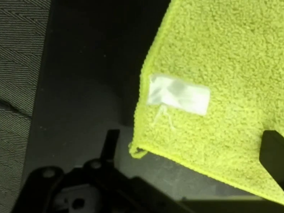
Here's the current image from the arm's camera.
<question>Estimate the distance between the camera and the white tag near <178, 94>.
1. 0.164 m
2. 0.283 m
3. 0.095 m</question>
<answer>1</answer>
<question>Find the distance between point <147, 36> and the camera.
1. 0.087 m
2. 0.282 m
3. 0.049 m
4. 0.157 m</question>
<answer>4</answer>
<question>Which of these is closer to the viewer: point <82, 99> or the towel near <251, 61>?
1. the towel near <251, 61>
2. point <82, 99></question>
<answer>1</answer>
<question>0.11 m — is point <47, 63> closer than that to the camera?
1. No
2. Yes</question>
<answer>1</answer>
<question>is point <55, 74> closer than 0.1 m to the camera
1. Yes
2. No</question>
<answer>2</answer>
<question>Work out how far point <196, 43> is from the camera's viewpoint.
1. 0.153 m
2. 0.431 m
3. 0.091 m
4. 0.257 m</question>
<answer>1</answer>
<question>Tell me the distance between the white tag near <178, 94> and the towel near <251, 61>.
1. 0.047 m
2. 0.020 m
3. 0.030 m
4. 0.072 m</question>
<answer>1</answer>
